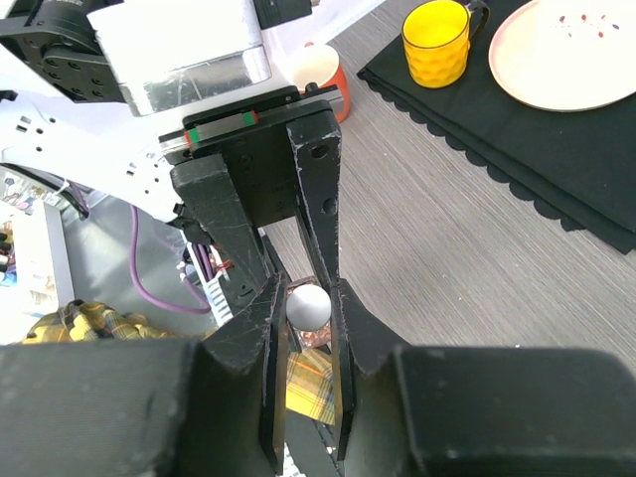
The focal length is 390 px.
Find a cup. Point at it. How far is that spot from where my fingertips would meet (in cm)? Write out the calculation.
Where the fingertips would meet: at (312, 285), depth: about 14.9 cm
Cup: at (316, 62), depth: about 56.2 cm
Ahead = object depth - fingertip depth = 56.2 - 14.9 = 41.3 cm
Right of the fingertips: about -0.2 cm
Down from the fingertips: about -27.3 cm
Total distance = sqrt(ahead^2 + right^2 + down^2) = sqrt(41.3^2 + (-0.2)^2 + (-27.3)^2) = 49.5 cm
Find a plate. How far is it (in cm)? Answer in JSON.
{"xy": [559, 54], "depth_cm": 52.9}
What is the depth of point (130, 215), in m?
0.710
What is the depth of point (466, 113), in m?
0.547
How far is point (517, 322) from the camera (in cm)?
44.2
